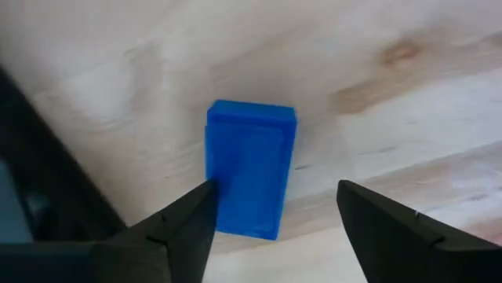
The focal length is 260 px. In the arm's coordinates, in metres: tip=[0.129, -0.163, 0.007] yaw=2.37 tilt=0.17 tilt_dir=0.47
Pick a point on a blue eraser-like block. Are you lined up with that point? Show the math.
Blue eraser-like block: at (249, 165)
Where the gripper would land: (276, 188)
Offset right in the picture: about -0.011 m
Offset up in the picture: about 0.011 m
Picture right, in the arm's axes = (cos(yaw), sin(yaw)) = (cos(2.37), sin(2.37)) = (-0.717, 0.697)
Picture up, in the arm's axes = (-sin(yaw), cos(yaw)) = (-0.697, -0.717)
Move = offset right * picture right + offset up * picture up = -0.011 * (-0.717, 0.697) + 0.011 * (-0.697, -0.717) = (0.000, -0.016) m
New position = tip + move = (0.129, -0.163) + (0.000, -0.016) = (0.129, -0.179) m
Length of the move = sqrt(0.000^2 + (-0.016)^2) = 0.016 m
Lined up (within 0.02 m)? 0.016 < 0.02, so yes
